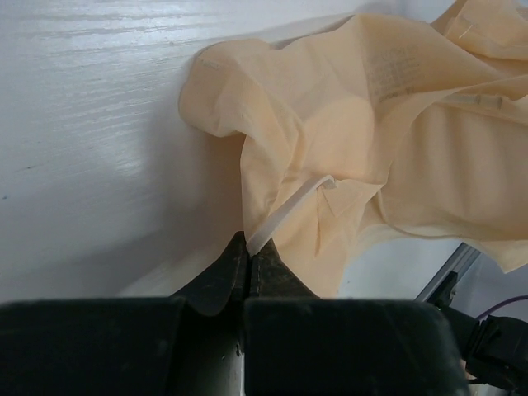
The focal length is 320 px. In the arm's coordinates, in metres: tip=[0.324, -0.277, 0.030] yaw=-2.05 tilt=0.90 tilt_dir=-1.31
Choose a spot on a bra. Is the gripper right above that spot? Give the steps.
Bra: at (371, 124)
Spot straight below the gripper: (228, 225)
Error right in the picture ≈ 0.093 m
Error up in the picture ≈ 0.045 m
Picture right, in the arm's axes = (cos(yaw), sin(yaw)) = (cos(-2.05), sin(-2.05)) = (-0.461, -0.887)
Picture up, in the arm's axes = (-sin(yaw), cos(yaw)) = (0.887, -0.461)
Move = error right × picture right + error up × picture up = 0.093 × (-0.461, -0.887) + 0.045 × (0.887, -0.461) = (-0.003, -0.103) m
New position = tip + move = (0.324, -0.277) + (-0.003, -0.103) = (0.321, -0.380) m
Length of the move = √((-0.003)² + (-0.103)²) = 0.103 m
Lined up (within 0.02 m)? 0.103 ≥ 0.02, so no
